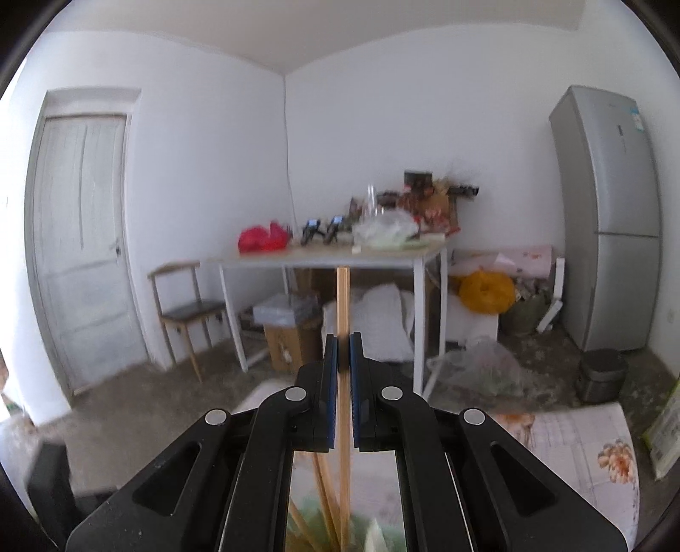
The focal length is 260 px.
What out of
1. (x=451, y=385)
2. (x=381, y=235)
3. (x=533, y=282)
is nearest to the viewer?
(x=381, y=235)

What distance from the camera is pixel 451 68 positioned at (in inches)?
58.06

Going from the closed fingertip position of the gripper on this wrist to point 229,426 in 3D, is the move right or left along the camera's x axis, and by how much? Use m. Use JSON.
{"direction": "left", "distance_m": 0.036}

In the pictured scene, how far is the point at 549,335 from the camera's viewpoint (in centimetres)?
138.9

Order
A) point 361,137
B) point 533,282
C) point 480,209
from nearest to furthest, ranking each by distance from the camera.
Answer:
1. point 533,282
2. point 480,209
3. point 361,137

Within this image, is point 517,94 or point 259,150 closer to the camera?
point 517,94

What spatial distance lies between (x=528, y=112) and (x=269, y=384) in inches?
89.36

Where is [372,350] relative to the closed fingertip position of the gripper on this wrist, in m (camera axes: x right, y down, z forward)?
(0.142, 0.373, 1.342)

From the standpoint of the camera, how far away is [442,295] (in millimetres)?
1364

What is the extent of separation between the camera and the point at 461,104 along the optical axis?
1.543 metres

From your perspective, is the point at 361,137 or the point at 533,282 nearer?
the point at 533,282

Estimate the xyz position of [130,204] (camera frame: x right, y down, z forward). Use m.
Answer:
(-1.426, -0.488, 1.220)

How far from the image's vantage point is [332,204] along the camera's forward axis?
228.4 cm

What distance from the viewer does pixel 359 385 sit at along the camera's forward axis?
0.289 feet

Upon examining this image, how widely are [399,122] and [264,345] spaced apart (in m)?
2.035

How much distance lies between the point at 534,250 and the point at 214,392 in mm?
2229

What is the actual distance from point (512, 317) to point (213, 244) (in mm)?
2188

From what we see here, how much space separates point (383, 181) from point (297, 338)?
1397mm

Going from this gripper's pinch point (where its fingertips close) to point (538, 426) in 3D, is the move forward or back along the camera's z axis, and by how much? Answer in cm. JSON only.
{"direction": "forward", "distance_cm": 17.3}

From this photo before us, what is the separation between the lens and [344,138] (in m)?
2.085

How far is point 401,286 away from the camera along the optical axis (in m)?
1.609

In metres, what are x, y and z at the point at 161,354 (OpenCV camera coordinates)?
(-1.305, 0.530, 1.439)

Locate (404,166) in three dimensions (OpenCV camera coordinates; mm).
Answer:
(450, -887, 1894)

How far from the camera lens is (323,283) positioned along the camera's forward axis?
2.030 m

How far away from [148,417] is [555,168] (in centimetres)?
301.7

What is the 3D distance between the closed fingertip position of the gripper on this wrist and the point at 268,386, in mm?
480
